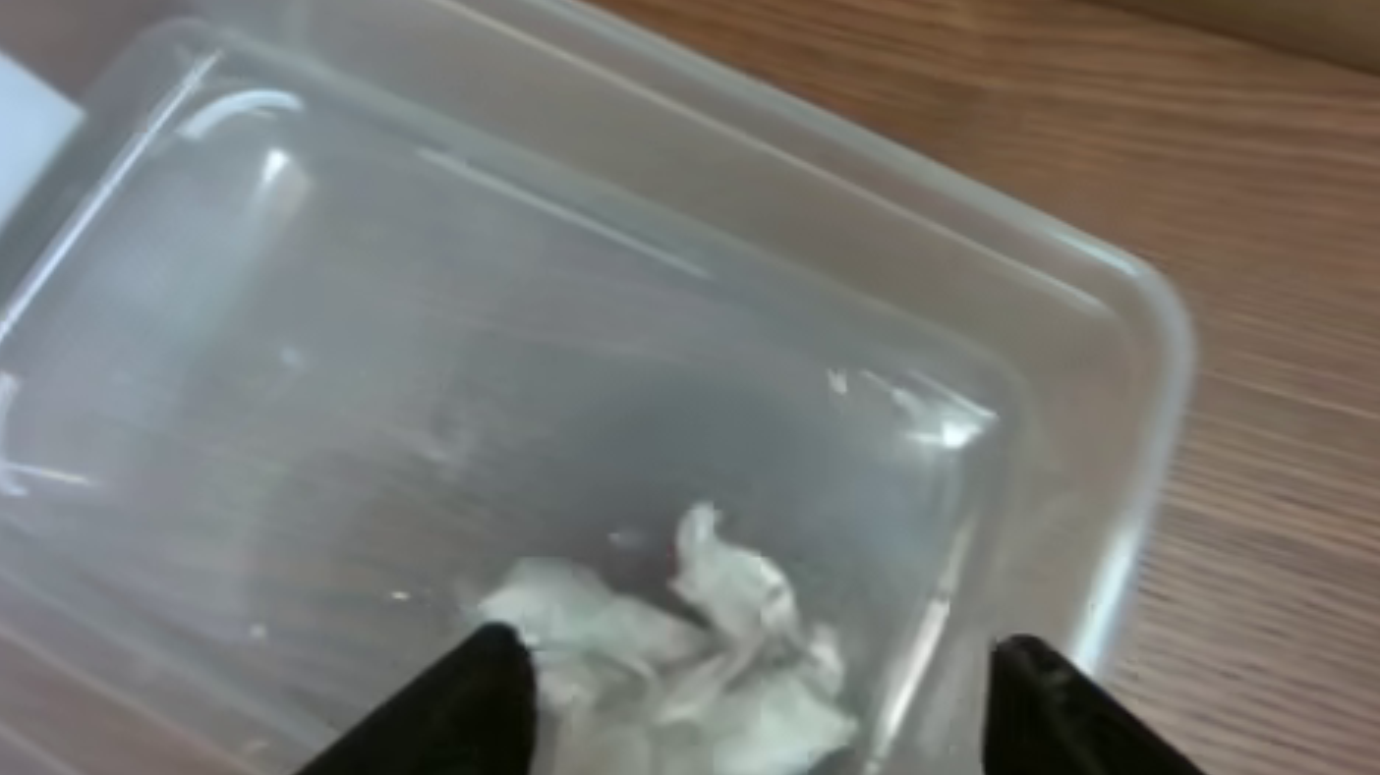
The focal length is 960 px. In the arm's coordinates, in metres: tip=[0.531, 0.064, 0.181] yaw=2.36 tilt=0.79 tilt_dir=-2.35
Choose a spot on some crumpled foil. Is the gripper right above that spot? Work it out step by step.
Crumpled foil: pixel (676, 643)
Where the gripper would land: (758, 667)
Offset right in the image ≈ -0.023 m
Offset up in the image ≈ 0.006 m
Image right, in the arm's axes = (cos(yaw), sin(yaw)) = (cos(2.36), sin(2.36)) = (-0.710, 0.704)
Image up, in the arm's axes = (-sin(yaw), cos(yaw)) = (-0.704, -0.710)
Move = offset right × image right + offset up × image up = -0.023 × (-0.710, 0.704) + 0.006 × (-0.704, -0.710) = (0.012, -0.020) m
Goal = tip + move = (0.531, 0.064) + (0.012, -0.020) = (0.543, 0.044) m
Length of the move = √(0.012² + (-0.020)²) = 0.023 m
Lined up (within 0.02 m)? 0.023 ≥ 0.02, so no
